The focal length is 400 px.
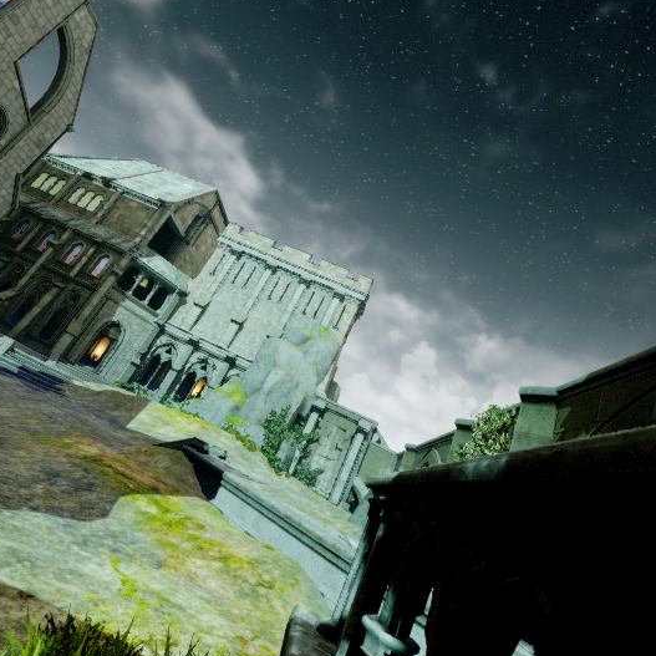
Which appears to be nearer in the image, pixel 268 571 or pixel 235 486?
pixel 268 571

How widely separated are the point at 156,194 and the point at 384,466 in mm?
28578

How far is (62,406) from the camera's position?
16.9 meters

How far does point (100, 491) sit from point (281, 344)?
2152 centimetres

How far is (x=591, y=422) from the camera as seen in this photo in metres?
7.82

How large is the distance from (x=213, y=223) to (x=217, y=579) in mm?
38591

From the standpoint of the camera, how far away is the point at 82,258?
2920 centimetres

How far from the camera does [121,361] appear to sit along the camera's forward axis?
96.5 feet

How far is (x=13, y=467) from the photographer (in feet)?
24.7

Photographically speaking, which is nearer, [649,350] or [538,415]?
[649,350]

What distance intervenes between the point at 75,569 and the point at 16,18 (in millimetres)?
29576

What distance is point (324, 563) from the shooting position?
7523mm

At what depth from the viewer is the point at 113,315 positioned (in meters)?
29.0

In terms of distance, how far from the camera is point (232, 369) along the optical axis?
30227 millimetres

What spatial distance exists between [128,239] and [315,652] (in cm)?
3421

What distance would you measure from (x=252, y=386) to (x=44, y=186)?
25.7m

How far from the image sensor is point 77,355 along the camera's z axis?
27.6 metres

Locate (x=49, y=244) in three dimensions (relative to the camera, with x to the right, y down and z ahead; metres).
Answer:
(-20.92, -6.29, 29.10)

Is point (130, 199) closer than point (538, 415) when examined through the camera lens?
No

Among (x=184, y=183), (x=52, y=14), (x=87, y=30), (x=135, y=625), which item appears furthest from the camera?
(x=184, y=183)

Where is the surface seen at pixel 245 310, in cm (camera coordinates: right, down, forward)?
(-673, -147, 3210)

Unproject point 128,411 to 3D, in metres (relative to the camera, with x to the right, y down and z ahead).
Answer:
(-10.29, 4.25, 20.45)

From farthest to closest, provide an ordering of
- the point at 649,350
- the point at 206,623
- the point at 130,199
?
the point at 130,199, the point at 649,350, the point at 206,623
